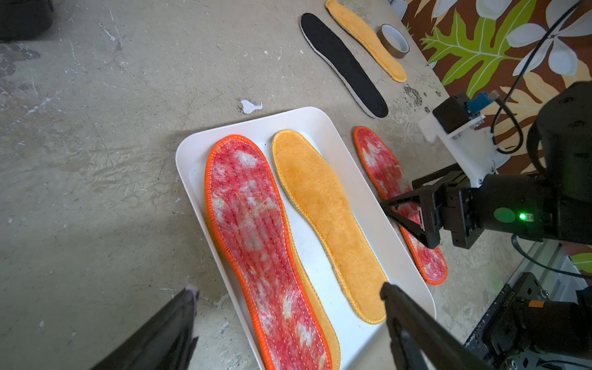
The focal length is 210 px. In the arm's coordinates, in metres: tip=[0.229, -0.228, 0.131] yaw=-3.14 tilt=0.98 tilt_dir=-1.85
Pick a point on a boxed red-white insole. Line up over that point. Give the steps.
Boxed red-white insole: pixel (256, 230)
Going straight down, the gripper lands at: (250, 294)
Offset right in the picture ≈ 0.001 m
Offset up in the picture ≈ 0.052 m
Picture right, in the arm's axes = (cos(yaw), sin(yaw)) = (cos(-3.14), sin(-3.14)) = (-1.000, -0.002)
Picture up, in the arm's axes = (-sin(yaw), cos(yaw)) = (0.002, -1.000)
Move = offset right · picture right + offset up · picture up = 0.001 · (-1.000, -0.002) + 0.052 · (0.002, -1.000) = (-0.001, -0.052) m
Goal = tip + move = (0.229, -0.228) + (-0.001, -0.052) = (0.228, -0.280) m
Length of the move = √((-0.001)² + (-0.052)²) = 0.052 m
Lined up before the move (within 0.02 m)? 0.052 ≥ 0.02, so no
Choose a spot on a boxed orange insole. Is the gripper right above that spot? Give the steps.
Boxed orange insole: pixel (326, 217)
Going straight down, the gripper lands at: (250, 294)
Offset right in the picture ≈ 0.085 m
Offset up in the picture ≈ 0.075 m
Picture right, in the arm's axes = (cos(yaw), sin(yaw)) = (cos(-3.14), sin(-3.14)) = (-1.000, -0.002)
Picture up, in the arm's axes = (-sin(yaw), cos(yaw)) = (0.002, -1.000)
Move = offset right · picture right + offset up · picture up = 0.085 · (-1.000, -0.002) + 0.075 · (0.002, -1.000) = (-0.085, -0.075) m
Goal = tip + move = (0.229, -0.228) + (-0.085, -0.075) = (0.144, -0.303) m
Length of the move = √((-0.085)² + (-0.075)²) = 0.113 m
Lined up (within 0.02 m)? 0.113 ≥ 0.02, so no
